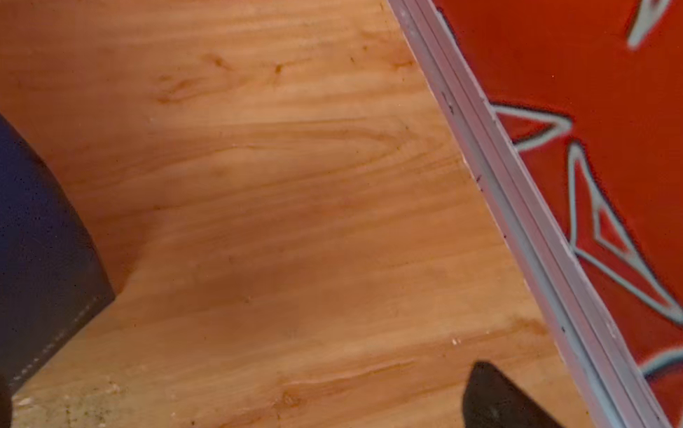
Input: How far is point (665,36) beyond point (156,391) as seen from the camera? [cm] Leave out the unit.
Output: 7.5
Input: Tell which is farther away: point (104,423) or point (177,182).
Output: point (177,182)
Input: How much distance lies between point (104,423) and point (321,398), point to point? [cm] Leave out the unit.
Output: 9.8
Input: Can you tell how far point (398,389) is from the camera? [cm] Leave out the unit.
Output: 25.5
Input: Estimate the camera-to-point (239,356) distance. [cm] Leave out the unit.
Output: 23.4
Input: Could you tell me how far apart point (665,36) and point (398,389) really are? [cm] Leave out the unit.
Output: 23.0
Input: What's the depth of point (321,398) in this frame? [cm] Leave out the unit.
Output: 24.1
